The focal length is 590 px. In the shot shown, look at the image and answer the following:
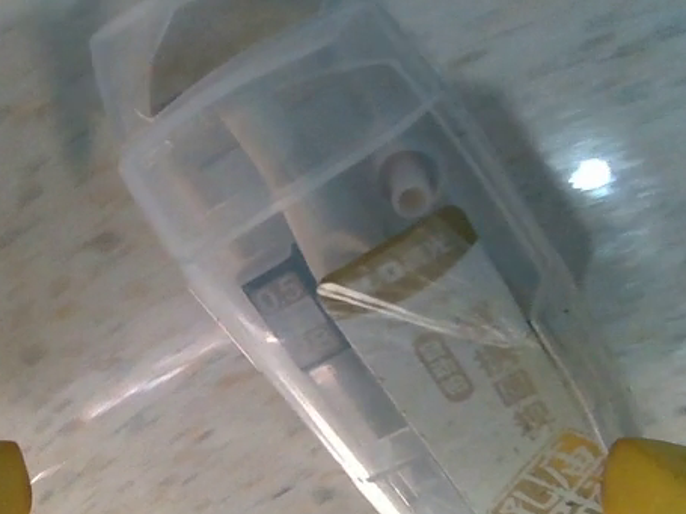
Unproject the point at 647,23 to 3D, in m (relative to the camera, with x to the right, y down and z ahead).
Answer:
(0.043, -0.033, 0.085)

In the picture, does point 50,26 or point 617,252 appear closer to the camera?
point 50,26

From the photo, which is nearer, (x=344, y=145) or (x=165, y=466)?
(x=344, y=145)

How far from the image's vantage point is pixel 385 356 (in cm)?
8.4

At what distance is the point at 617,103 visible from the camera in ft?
0.292

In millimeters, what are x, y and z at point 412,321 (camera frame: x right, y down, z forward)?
(9, 9, 82)

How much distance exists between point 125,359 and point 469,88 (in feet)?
0.237

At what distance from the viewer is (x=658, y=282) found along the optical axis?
10.3 centimetres

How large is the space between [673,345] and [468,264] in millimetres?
52

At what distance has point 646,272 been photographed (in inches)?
4.00

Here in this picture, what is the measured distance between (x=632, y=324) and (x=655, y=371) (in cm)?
1.2

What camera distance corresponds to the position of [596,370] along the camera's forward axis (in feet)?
0.321

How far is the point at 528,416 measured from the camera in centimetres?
9.0

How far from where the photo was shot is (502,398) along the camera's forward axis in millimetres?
88

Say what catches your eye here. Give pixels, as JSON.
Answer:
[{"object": "small clear plastic dispenser", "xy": [349, 323]}]

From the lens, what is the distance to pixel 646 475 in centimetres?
8.6
